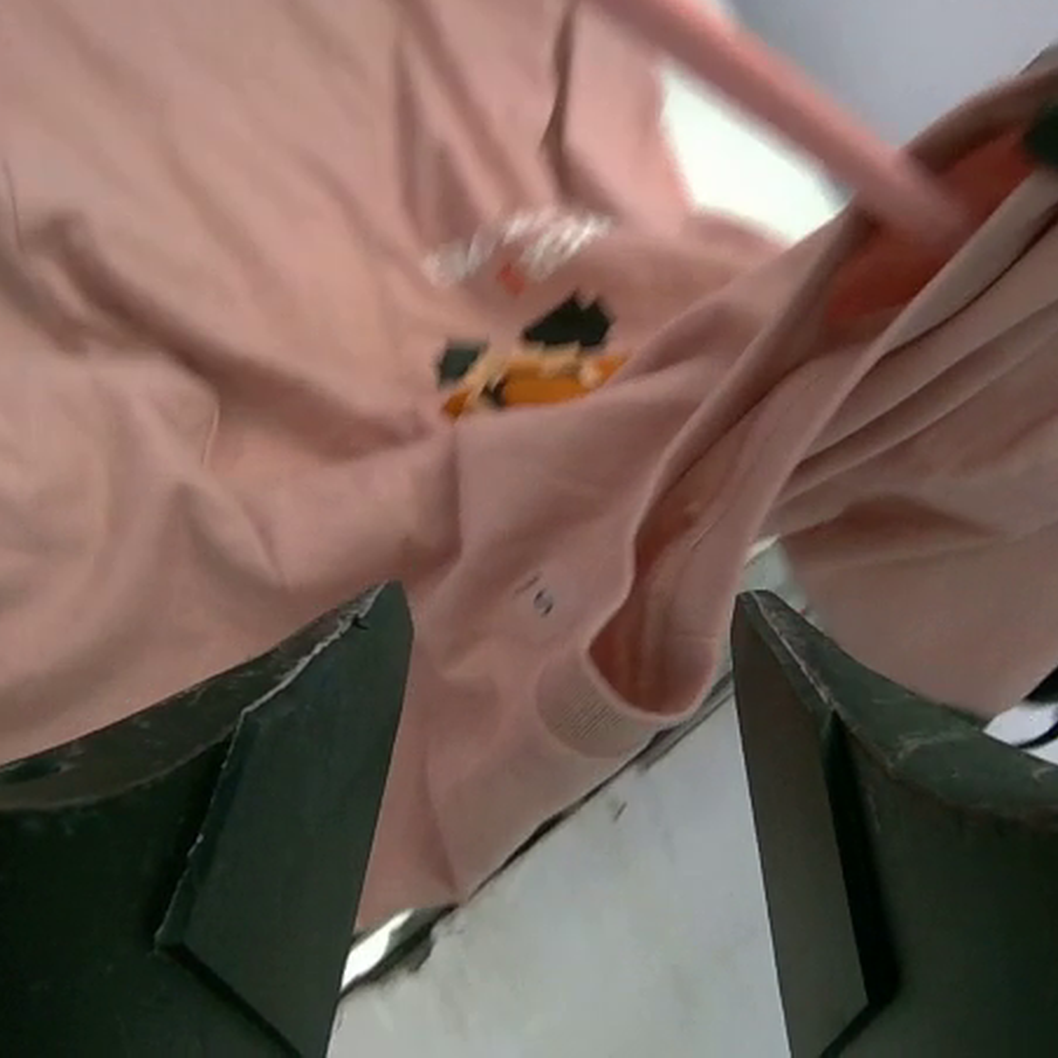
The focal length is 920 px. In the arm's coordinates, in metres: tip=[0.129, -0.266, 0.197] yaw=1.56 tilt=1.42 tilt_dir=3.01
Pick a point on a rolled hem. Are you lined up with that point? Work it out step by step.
Rolled hem: pixel (623, 679)
Where the gripper would land if it went straight down: (191, 778)
Offset right in the picture ≈ 0.062 m
Offset up in the picture ≈ 0.015 m
Picture right, in the arm's axes = (cos(yaw), sin(yaw)) = (cos(1.56), sin(1.56)) = (0.011, 1.000)
Picture up, in the arm's axes = (-sin(yaw), cos(yaw)) = (-1.000, 0.011)
Move = offset right * picture right + offset up * picture up = 0.062 * (0.011, 1.000) + 0.015 * (-1.000, 0.011) = (-0.014, 0.062) m
Goal = tip + move = (0.129, -0.266) + (-0.014, 0.062) = (0.115, -0.204) m
Distance to move = sqrt((-0.014)^2 + 0.062^2) = 0.064 m
Lined up (within 0.02 m)? 0.064 >= 0.02, so no
